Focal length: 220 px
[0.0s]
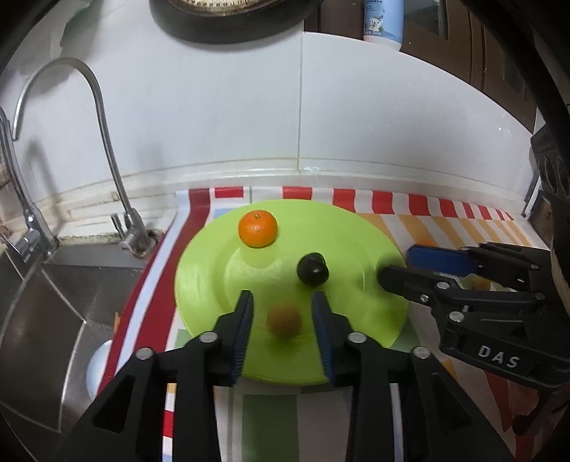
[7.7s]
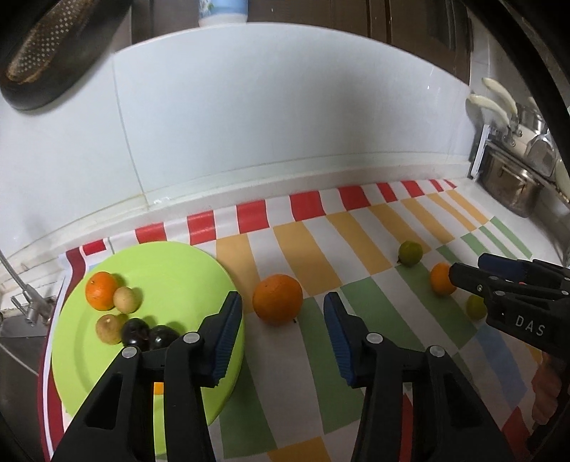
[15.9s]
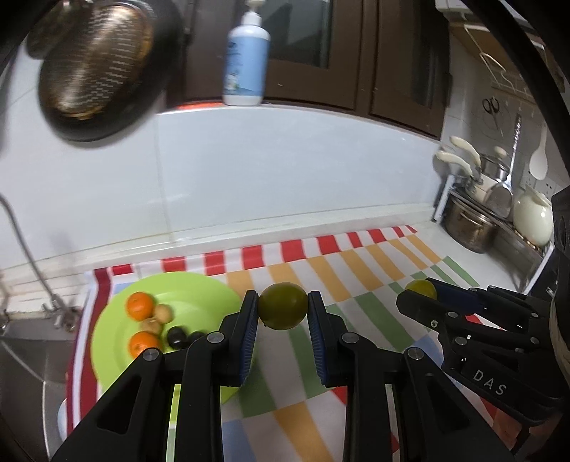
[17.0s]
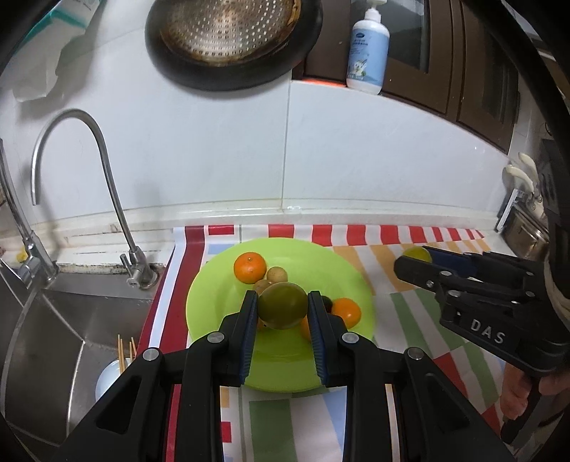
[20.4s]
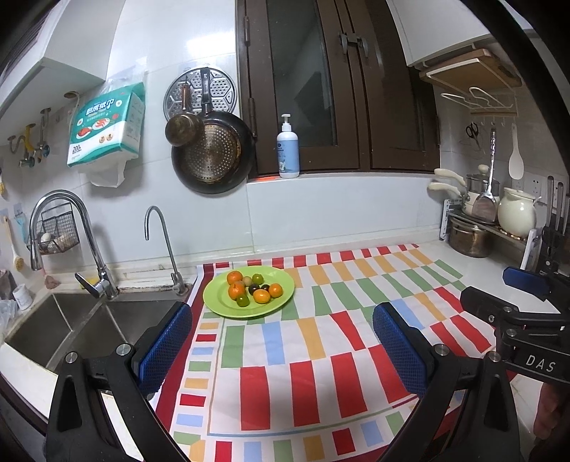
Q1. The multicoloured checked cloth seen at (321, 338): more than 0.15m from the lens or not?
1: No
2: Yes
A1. 2

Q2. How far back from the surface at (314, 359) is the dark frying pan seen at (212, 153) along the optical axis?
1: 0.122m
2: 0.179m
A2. 2

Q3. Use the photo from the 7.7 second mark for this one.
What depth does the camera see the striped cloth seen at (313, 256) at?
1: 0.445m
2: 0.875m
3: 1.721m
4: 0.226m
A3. 4

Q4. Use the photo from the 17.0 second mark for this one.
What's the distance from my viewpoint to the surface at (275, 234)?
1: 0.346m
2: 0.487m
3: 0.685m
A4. 1

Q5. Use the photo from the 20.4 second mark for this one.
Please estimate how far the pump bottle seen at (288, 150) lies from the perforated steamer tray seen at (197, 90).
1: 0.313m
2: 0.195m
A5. 1

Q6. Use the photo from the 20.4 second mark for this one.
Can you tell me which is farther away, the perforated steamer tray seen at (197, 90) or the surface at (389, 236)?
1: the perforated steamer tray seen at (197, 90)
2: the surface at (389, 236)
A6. 2

